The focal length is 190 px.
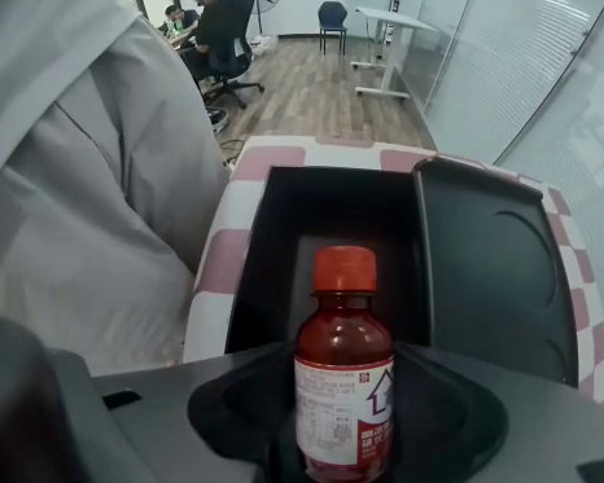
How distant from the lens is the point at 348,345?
0.221 feet

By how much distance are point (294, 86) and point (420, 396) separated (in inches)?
86.96

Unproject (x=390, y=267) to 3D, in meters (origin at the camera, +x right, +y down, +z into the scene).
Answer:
(0.085, 0.025, 0.174)

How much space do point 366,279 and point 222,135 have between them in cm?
161.5

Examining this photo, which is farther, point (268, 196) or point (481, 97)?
point (481, 97)

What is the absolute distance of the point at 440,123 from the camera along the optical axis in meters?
1.10

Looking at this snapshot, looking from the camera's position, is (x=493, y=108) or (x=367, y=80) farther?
(x=367, y=80)

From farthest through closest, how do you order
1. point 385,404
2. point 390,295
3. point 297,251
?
point 297,251 → point 390,295 → point 385,404

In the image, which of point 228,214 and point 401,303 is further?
point 228,214

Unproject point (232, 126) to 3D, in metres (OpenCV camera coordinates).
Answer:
(-0.553, -0.862, 1.380)

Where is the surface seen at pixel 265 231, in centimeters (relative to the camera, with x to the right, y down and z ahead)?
(-2.8, -0.8, 15.2)

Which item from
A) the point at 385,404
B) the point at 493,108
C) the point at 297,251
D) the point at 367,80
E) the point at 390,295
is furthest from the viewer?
the point at 367,80

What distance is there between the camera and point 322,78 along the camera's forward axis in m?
1.69

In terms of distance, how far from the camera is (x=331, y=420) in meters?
0.06

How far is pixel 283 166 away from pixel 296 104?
66.30 inches

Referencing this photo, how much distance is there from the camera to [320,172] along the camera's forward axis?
0.15 m

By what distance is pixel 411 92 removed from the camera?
140.9 centimetres

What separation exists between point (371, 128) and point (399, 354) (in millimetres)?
1555

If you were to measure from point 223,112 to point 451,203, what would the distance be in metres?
1.75

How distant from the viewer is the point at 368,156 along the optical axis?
233mm

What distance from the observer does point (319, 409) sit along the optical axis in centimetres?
6.5

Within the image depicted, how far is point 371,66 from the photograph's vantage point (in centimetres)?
179.6

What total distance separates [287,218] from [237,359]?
142mm
